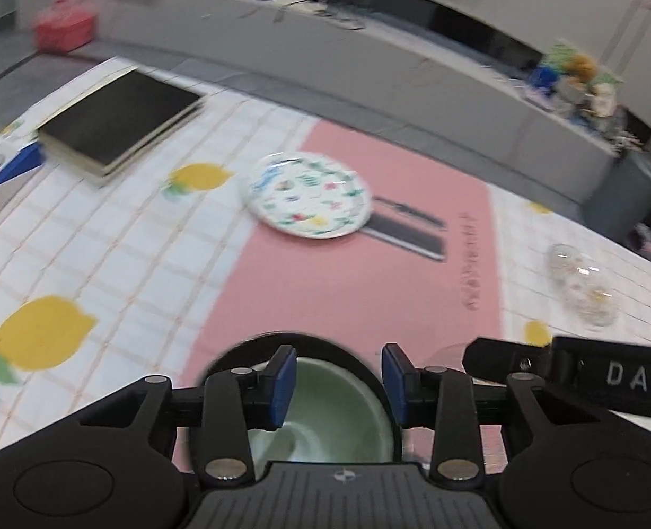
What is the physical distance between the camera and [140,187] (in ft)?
1.31

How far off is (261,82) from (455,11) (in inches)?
34.27

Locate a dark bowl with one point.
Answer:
[235, 362]

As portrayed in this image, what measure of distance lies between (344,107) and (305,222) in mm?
1179

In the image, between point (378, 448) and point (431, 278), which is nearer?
point (378, 448)

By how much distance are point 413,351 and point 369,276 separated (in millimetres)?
90

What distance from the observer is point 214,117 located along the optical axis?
514 millimetres

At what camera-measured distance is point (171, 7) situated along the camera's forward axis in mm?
1288

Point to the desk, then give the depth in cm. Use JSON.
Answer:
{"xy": [130, 265], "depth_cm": 33.7}

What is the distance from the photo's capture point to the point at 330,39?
1310 mm

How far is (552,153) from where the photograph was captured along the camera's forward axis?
4.632ft

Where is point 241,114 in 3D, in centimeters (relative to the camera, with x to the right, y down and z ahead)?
(-12.3, -21.6, 53.5)

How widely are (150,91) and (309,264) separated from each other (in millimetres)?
343

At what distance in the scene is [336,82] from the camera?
4.708ft

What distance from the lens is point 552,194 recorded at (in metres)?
1.51

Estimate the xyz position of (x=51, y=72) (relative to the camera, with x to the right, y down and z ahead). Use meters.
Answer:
(-1.147, -0.784, 1.200)

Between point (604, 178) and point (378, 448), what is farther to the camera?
point (604, 178)

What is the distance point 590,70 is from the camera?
1.24 meters

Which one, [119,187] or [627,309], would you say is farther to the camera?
[627,309]
